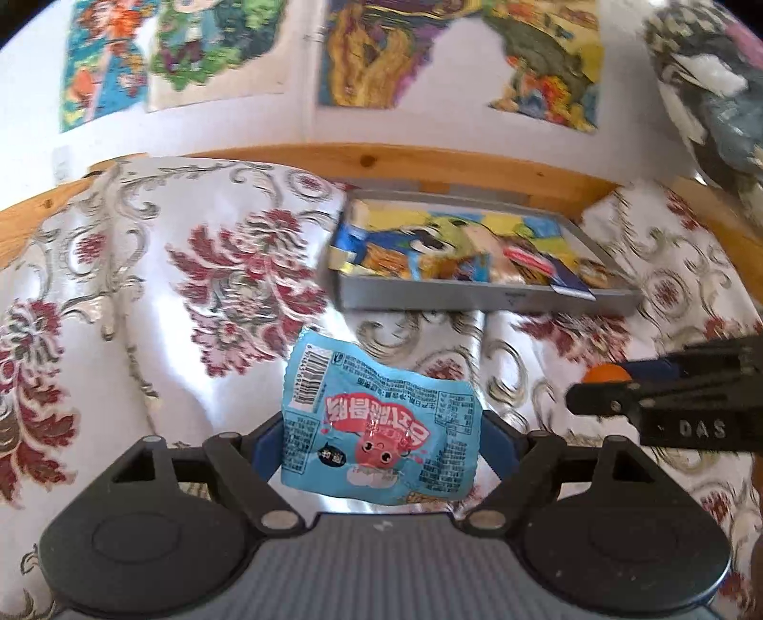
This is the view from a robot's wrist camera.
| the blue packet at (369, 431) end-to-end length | 8.2 centimeters |
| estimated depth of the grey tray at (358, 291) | 33.2 centimeters |
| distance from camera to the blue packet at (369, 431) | 13.6 centimeters |
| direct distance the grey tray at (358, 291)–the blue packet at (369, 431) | 21.2 centimeters |
